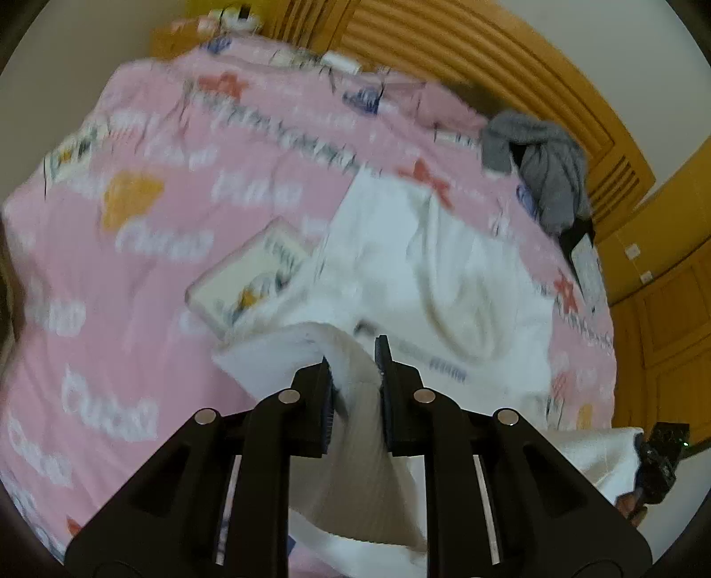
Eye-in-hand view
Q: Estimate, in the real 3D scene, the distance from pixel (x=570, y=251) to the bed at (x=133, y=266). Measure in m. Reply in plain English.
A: Measured point to point, pixel (x=570, y=251) and the bed at (x=133, y=266) are 1.130 m apart.
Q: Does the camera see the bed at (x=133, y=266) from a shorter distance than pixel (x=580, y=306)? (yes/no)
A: Yes
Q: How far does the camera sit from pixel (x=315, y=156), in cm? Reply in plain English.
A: Pixel (x=315, y=156) is at a depth of 49.5 cm.
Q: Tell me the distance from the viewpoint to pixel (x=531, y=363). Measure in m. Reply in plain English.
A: Pixel (x=531, y=363) appears at a camera distance of 0.470 m.
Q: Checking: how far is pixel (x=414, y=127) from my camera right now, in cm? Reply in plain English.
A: Looking through the camera, pixel (x=414, y=127) is about 64.8 cm away.
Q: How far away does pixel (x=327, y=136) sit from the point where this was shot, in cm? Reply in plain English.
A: Measured from the camera, pixel (x=327, y=136) is 53.9 cm away.
